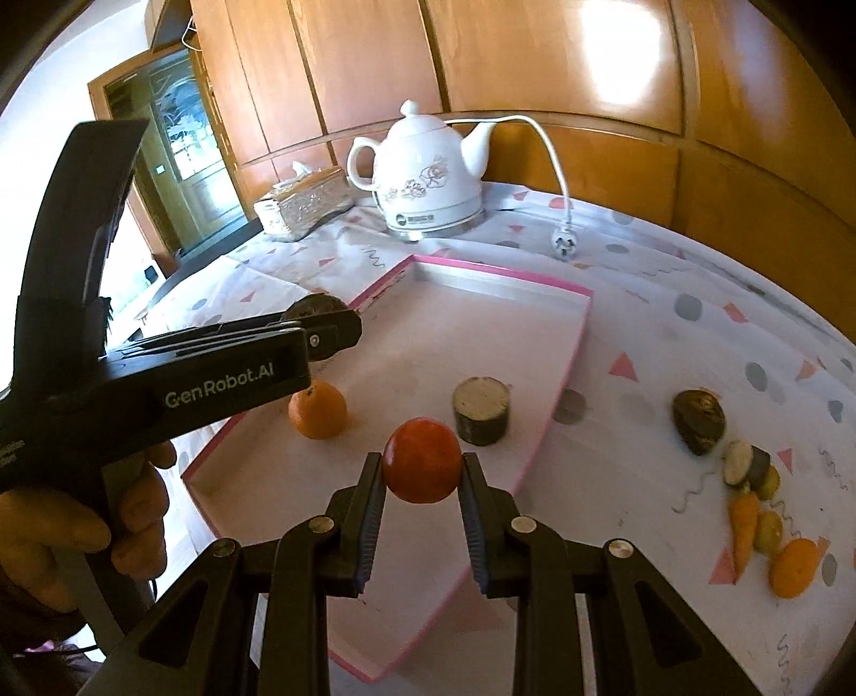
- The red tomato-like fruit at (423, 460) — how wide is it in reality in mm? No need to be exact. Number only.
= 27
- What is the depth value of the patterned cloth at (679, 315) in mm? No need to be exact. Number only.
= 239
